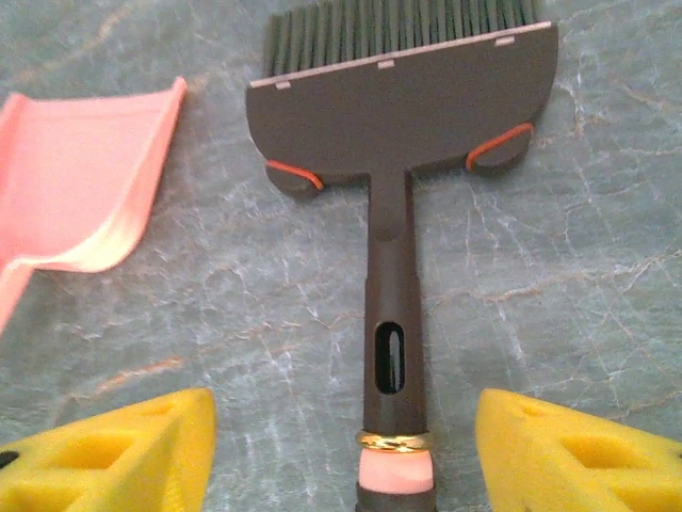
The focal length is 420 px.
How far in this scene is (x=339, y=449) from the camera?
0.580ft

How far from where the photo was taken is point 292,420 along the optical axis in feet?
0.610

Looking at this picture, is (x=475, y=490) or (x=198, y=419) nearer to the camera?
(x=198, y=419)

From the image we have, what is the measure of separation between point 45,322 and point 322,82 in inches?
8.36

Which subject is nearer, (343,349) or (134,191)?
(343,349)

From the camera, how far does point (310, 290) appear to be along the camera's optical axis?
0.659 feet

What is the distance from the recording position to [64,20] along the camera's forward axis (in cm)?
32.5

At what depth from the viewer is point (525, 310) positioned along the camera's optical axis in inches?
6.71

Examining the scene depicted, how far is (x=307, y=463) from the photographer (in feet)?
0.587

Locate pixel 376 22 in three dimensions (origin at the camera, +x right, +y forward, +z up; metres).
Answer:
(0.017, 0.224, 0.124)

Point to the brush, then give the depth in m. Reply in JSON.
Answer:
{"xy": [405, 118], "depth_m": 0.190}

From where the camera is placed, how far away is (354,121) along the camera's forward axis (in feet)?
0.647

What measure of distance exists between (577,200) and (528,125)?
3.8 cm

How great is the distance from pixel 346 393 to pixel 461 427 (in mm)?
50

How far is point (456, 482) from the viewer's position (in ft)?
0.527

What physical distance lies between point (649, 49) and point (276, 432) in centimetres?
24.0

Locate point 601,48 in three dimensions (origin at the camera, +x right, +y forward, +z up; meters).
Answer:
(0.119, 0.192, 0.095)

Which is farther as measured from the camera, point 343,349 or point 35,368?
point 35,368
